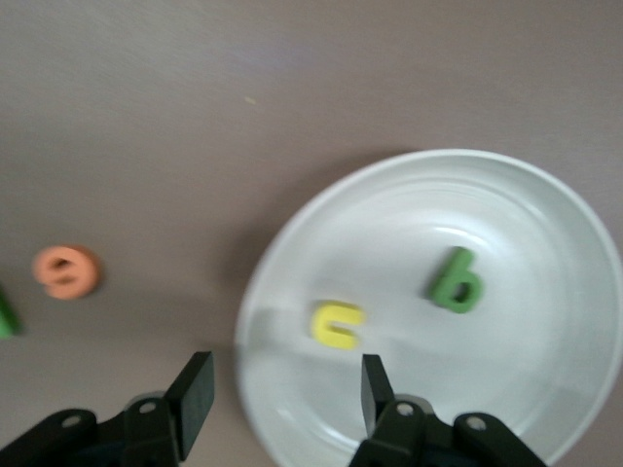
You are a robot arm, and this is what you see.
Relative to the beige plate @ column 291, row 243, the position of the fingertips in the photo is lower.
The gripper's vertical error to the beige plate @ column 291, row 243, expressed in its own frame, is 5.4 centimeters up.
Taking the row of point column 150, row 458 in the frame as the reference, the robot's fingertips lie above it.
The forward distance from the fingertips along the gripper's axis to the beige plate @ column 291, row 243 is 1.7 centimeters.
